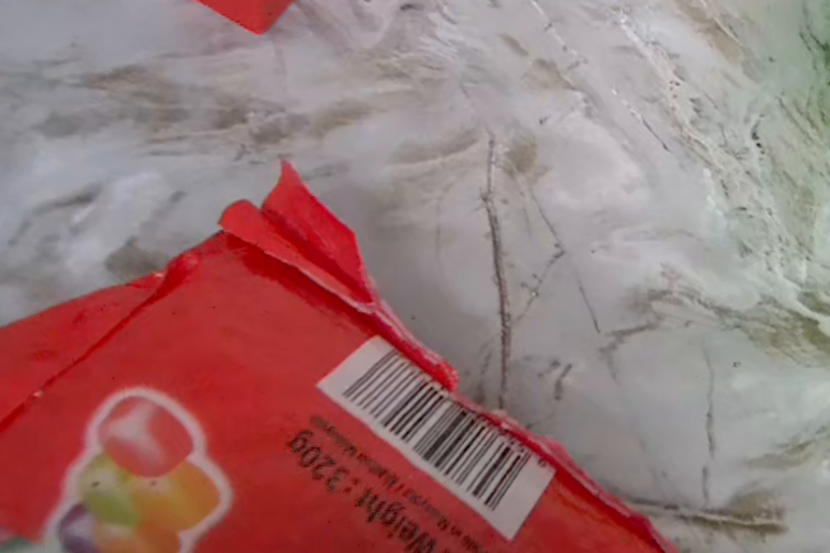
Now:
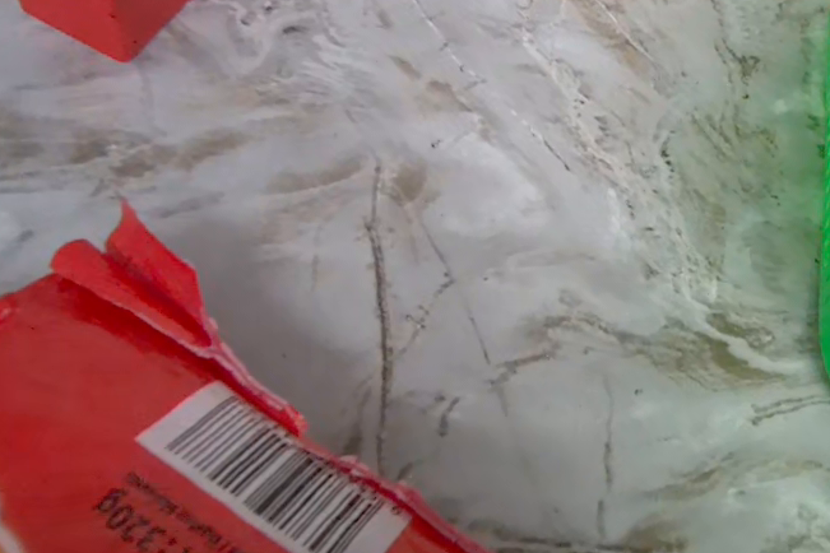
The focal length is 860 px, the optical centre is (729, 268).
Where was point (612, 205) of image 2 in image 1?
[707, 185]
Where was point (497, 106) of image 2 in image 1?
[599, 85]
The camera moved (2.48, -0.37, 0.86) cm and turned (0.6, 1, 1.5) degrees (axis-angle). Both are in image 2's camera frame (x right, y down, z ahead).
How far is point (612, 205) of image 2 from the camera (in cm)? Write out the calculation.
Same point in image 1: (707, 185)
Lens distortion: small
Without the rotation = (707, 185) rotated by (-0.6, -1, -1.5) degrees = (690, 195)
Shift in x = 690 - 612 = 78 px
Pixels from centre = 690 - 729 = -39 px
Depth = (focal length · move right - pixels from centre · move ahead) / shift = (860 · 2.48 - (-39) · 0.86) / 78 = (2132.8 - (-33.54)) / 78 = 2166.34 / 78 = 27.8 cm
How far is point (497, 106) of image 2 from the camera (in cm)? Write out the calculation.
Same point in image 1: (599, 85)
Lens distortion: small, but non-square pixels can throw off triangulation
Depth by eye ≈ 27.2 cm
